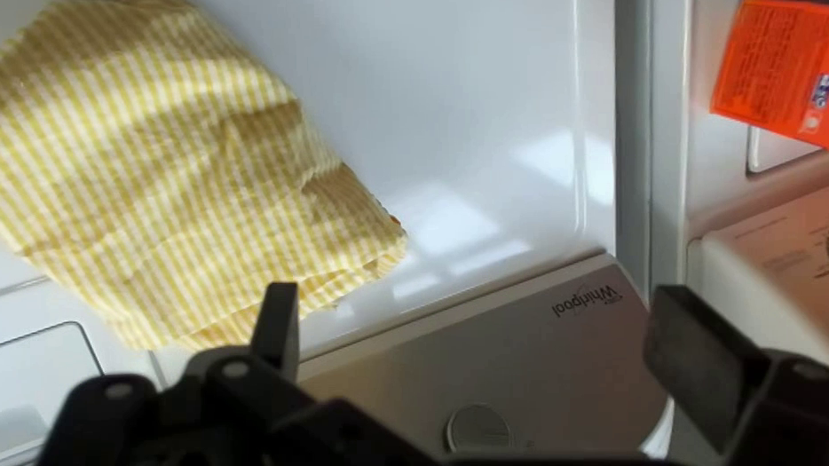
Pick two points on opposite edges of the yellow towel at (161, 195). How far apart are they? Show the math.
Actual size ≈ 17.5 cm
Edges: (77, 293), (269, 73)
Size in pixels = √((269 - 77)² + (293 - 73)²) = 292 px
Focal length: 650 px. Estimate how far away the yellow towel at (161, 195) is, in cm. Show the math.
Depth = focal length × actual size / size in pixels = 650 × 17.5 / 292 = 39.0 cm
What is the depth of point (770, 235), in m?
0.605
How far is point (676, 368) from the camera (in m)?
0.145
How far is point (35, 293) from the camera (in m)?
0.452
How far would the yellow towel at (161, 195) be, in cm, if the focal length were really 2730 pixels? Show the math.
Depth = focal length × actual size / size in pixels = 2730 × 17.5 / 292 = 163.6 cm
